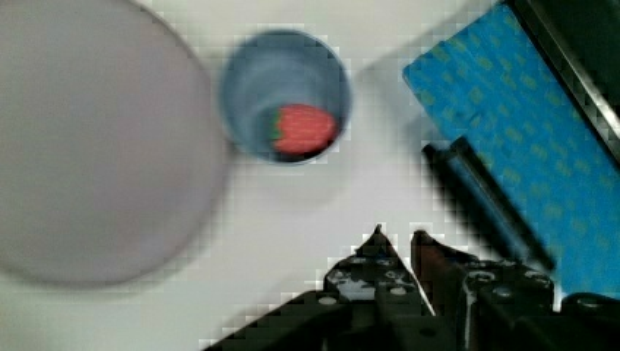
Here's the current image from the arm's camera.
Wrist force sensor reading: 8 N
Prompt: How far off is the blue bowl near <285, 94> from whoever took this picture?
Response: 15.4 inches

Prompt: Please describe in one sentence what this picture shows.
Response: A black gripper is positioned above a pale surface that holds a large round greyish object, a small blue-grey container with a red strawberry-like item inside, and a blue patterned item beside some dark objects.

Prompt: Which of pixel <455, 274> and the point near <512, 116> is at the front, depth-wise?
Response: pixel <455, 274>

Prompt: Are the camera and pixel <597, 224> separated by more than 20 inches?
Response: no

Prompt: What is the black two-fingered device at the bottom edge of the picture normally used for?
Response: Grasping and holding objects

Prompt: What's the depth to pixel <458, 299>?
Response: 5.0 inches

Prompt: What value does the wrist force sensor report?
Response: 8 N

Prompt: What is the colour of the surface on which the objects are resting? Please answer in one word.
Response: White

